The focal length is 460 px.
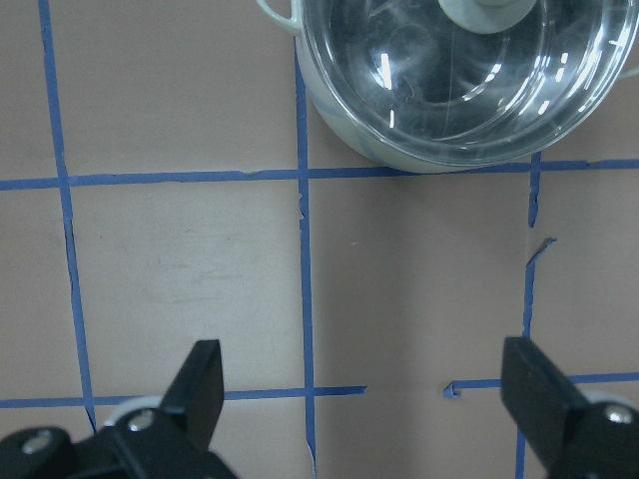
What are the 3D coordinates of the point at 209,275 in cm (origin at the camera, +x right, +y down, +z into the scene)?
(-11.6, 3.6, 47.7)

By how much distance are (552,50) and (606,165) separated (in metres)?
0.175

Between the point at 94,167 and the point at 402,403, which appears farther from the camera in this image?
the point at 402,403

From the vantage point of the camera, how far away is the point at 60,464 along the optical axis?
0.297ft

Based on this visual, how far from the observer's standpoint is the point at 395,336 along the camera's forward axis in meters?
0.491

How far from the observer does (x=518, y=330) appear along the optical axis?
496mm

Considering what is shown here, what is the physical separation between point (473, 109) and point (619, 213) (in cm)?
22.2

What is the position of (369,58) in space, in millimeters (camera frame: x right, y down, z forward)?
(41, -156, 394)

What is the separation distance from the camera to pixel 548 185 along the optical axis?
1.588ft

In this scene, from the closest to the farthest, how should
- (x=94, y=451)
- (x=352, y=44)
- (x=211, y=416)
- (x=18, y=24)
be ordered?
(x=94, y=451), (x=211, y=416), (x=352, y=44), (x=18, y=24)

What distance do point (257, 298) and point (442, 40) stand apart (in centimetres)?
30.0

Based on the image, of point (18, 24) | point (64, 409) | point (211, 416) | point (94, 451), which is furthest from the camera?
point (64, 409)

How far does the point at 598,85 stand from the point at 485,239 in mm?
185

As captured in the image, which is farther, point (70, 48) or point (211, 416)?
point (70, 48)

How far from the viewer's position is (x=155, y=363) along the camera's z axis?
1.588ft

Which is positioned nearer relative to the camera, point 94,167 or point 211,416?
point 211,416

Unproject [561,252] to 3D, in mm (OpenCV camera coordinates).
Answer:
(254, 12, 491)

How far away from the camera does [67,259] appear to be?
470 mm

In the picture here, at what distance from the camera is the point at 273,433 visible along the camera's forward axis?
495 millimetres

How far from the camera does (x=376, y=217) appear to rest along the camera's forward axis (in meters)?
0.478

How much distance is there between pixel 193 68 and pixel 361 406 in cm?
38.9

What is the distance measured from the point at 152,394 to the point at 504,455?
38.7cm

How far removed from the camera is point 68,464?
0.305 ft
